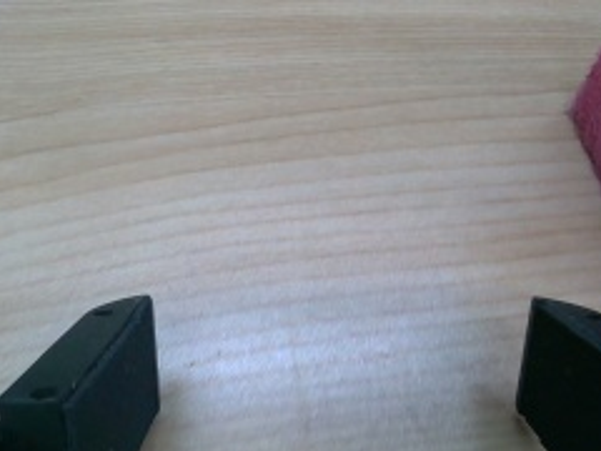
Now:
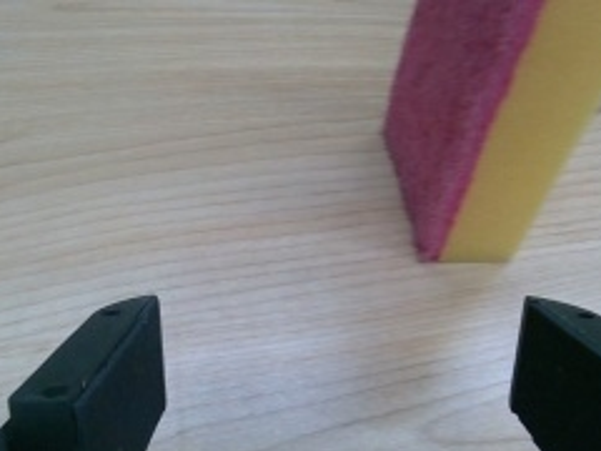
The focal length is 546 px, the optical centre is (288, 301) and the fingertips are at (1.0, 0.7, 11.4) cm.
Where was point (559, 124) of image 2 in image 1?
out of view
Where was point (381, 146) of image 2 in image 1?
[571, 133]
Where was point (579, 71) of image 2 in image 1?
out of view
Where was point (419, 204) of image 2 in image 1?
out of view
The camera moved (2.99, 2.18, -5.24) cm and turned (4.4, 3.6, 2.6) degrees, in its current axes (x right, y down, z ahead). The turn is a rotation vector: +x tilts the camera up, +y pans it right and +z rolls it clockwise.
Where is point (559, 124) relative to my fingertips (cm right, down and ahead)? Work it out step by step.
Same point in image 1: out of view, so can't triangulate
Depth ≈ 13.1 cm
Right of the camera = (x − centre x) × depth ÷ focal length = (559 − 288) × 13.1 ÷ 546 = 6.5 cm
Down from the camera = (y − centre y) × depth ÷ focal length = (124 − 301) × 13.1 ÷ 546 = -4.2 cm
Offset = (right, down, depth) − fingertips = (6.5, -4.2, 13.1) − (1.0, 0.7, 11.4) = (5.5, -4.9, 1.7) cm
Between the fingers? no
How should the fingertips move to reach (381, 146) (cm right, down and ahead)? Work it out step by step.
Same point in image 1: (571, 133)
Lens distortion: small
With the camera's turn undone = (571, 133) rotated by (-4.4, -3.6, -2.6) degrees = (517, 171)
Parallax in x = 517 − 381 = 136 px
Pixels from centre = 517 − 288 = 229 px
Depth = (focal length × move right − pixels from centre × move ahead) ÷ parallax = (546 × 2.99 − 229 × (-5.24)) ÷ 136 = (1632.54 − (-1199.96)) ÷ 136 = 2832.5 ÷ 136 = 20.8 cm
Right of the camera = (x − centre x) × depth ÷ focal length = (381 − 288) × 20.8 ÷ 546 = 3.5 cm
Down from the camera = (y − centre y) × depth ÷ focal length = (146 − 301) × 20.8 ÷ 546 = -5.9 cm
Offset = (right, down, depth) − fingertips = (3.5, -5.9, 20.8) − (1.0, 0.7, 11.4) = (2.5, -6.6, 9.4) cm
Between the fingers? no
